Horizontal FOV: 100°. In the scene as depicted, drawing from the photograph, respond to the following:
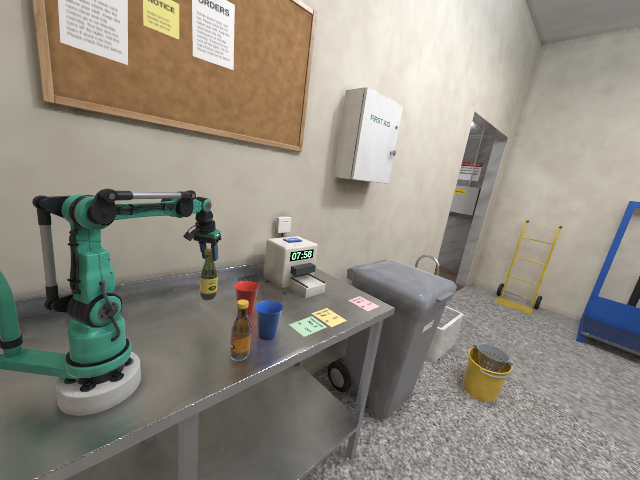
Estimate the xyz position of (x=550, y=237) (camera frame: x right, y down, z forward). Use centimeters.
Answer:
(311.9, -3.4, 360.5)

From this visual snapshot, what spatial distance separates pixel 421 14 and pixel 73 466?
8.081ft

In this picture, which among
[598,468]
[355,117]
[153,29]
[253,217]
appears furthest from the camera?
[598,468]

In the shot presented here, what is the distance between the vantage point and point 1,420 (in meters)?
0.51

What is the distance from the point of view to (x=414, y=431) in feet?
5.22

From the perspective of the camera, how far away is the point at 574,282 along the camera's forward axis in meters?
3.47

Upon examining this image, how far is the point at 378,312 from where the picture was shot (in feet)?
3.67

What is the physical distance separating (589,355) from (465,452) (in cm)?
221.6

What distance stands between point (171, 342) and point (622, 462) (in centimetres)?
256.5

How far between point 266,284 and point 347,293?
38.3cm

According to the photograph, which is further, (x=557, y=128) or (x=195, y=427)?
(x=557, y=128)

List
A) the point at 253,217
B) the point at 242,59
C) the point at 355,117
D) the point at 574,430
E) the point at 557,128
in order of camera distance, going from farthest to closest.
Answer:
the point at 557,128, the point at 574,430, the point at 355,117, the point at 253,217, the point at 242,59

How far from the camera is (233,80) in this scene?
1030 mm

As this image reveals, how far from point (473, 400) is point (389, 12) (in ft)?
8.38

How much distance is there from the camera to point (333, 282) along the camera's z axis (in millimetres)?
1368

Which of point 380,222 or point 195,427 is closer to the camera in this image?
point 195,427

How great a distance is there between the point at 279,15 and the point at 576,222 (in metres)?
4.22

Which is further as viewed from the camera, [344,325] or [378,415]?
[378,415]

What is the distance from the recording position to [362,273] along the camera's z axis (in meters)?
1.59

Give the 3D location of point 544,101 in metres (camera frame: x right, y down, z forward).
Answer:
(2.987, -1.843, 3.544)

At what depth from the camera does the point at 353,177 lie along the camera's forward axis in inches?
57.16

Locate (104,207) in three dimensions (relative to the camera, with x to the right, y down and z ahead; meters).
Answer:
(-0.400, -0.060, 0.495)

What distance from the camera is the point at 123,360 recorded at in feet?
1.90
